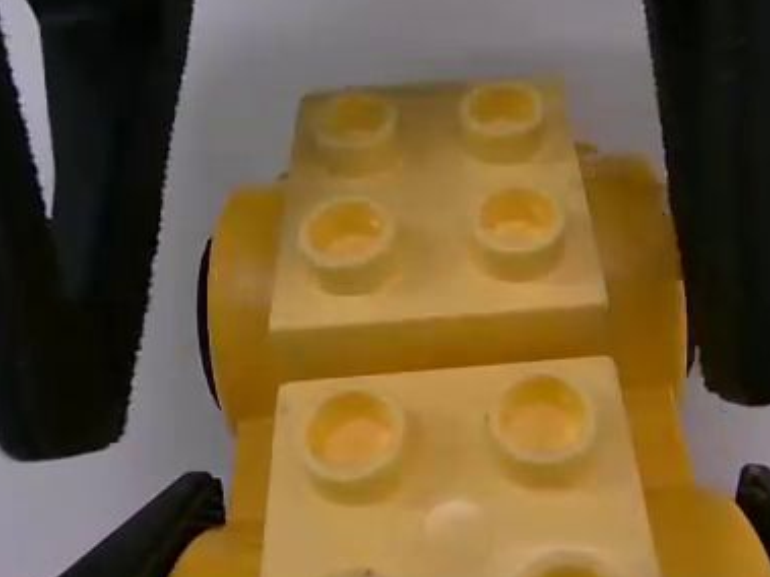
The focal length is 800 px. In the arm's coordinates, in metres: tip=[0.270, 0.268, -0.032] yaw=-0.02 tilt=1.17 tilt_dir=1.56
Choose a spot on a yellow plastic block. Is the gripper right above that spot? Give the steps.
Yellow plastic block: pixel (460, 555)
Where the gripper would land: (475, 516)
Error right in the picture ≈ -0.001 m
Error up in the picture ≈ -0.015 m
Picture right, in the arm's axes = (cos(yaw), sin(yaw)) = (cos(-0.02), sin(-0.02)) = (1.000, -0.020)
Picture up, in the arm's axes = (-sin(yaw), cos(yaw)) = (0.020, 1.000)
Move = error right · picture right + error up · picture up = -0.001 · (1.000, -0.020) + (-0.015) · (0.020, 1.000) = (-0.001, -0.015) m
Goal = tip + move = (0.270, 0.268) + (-0.001, -0.015) = (0.269, 0.253) m
Distance to move = √((-0.001)² + (-0.015)²) = 0.015 m
Lined up (within 0.02 m)? 0.015 < 0.02, so yes
